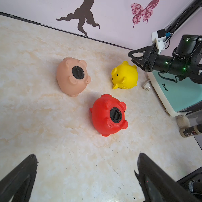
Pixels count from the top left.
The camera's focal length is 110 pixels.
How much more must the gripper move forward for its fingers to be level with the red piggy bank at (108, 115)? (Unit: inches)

7.9 inches.

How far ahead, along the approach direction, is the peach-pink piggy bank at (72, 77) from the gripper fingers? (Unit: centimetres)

The peach-pink piggy bank at (72, 77): 26.3 centimetres.

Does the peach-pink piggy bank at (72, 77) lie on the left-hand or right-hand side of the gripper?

Left, I think.

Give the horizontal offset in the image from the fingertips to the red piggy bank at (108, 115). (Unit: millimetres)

About 65 millimetres to the right, I think.

